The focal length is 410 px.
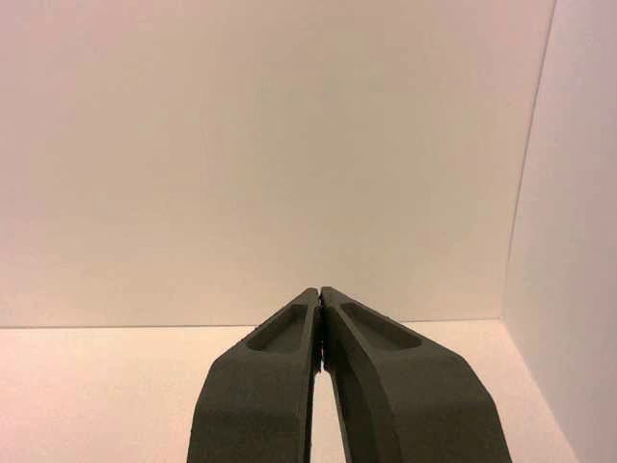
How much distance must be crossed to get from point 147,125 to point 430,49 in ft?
1.256

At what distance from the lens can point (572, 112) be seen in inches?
18.95

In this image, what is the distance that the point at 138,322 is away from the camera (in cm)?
68.4

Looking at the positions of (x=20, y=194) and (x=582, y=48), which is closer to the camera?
(x=582, y=48)

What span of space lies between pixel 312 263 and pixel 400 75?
29.6cm

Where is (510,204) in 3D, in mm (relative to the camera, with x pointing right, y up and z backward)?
(294, 39, -603)

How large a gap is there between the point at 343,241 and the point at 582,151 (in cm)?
31.9

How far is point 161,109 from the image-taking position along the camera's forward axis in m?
0.539

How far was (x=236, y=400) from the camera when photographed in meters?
0.071

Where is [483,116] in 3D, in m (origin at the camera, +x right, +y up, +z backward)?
(0.235, 0.155, -0.554)

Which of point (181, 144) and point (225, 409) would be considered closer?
point (225, 409)

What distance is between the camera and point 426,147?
0.568m

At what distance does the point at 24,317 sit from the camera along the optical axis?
683 millimetres

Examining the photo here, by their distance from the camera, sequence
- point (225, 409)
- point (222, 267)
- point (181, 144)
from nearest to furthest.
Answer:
1. point (225, 409)
2. point (181, 144)
3. point (222, 267)

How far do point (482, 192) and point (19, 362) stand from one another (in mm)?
751

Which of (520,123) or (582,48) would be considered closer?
(582,48)

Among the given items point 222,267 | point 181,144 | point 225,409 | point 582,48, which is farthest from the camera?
point 222,267

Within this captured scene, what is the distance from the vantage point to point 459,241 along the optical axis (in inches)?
24.65

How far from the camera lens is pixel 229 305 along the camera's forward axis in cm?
66.6

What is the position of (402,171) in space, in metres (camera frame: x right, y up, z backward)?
(0.132, 0.085, -0.580)

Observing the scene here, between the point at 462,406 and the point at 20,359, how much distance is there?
29.93 inches

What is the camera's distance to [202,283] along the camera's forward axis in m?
0.649

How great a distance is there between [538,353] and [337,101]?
1.402 ft
